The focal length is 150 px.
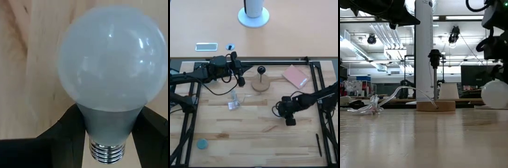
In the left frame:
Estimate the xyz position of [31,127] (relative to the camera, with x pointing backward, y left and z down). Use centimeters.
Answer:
(-13.8, 4.5, 3.8)

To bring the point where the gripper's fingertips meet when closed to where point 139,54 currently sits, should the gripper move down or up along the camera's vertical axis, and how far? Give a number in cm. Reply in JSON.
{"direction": "up", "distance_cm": 3.2}

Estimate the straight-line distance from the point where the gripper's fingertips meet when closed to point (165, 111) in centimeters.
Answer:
5.6

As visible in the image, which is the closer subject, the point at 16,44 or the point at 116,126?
the point at 116,126

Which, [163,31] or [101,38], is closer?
[101,38]

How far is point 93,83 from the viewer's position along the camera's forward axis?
0.075m

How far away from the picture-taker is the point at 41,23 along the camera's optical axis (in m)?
0.137

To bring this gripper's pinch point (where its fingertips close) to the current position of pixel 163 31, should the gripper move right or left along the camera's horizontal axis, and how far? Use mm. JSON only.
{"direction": "right", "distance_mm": 49}

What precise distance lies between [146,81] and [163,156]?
0.111ft

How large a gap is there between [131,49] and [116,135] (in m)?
0.052

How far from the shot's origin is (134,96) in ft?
0.241

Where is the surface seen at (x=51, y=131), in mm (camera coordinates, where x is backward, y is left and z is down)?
(-67, 14, 20)

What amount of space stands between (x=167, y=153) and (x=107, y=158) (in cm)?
5.5

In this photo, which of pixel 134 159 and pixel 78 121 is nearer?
pixel 78 121

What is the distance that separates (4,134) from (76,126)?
0.099 meters

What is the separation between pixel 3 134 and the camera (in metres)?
0.140

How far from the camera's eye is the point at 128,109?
7.6 cm

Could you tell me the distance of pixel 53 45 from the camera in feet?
0.446

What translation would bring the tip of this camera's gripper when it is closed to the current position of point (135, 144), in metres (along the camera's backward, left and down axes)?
(0.017, -0.010, 0.020)

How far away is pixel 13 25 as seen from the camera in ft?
0.455

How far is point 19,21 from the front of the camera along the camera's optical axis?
0.138 metres

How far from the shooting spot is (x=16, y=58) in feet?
0.454

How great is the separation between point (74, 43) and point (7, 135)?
0.111m

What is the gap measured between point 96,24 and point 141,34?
0.022m

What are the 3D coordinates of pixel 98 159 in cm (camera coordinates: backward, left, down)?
(-10.7, -1.0, 5.3)
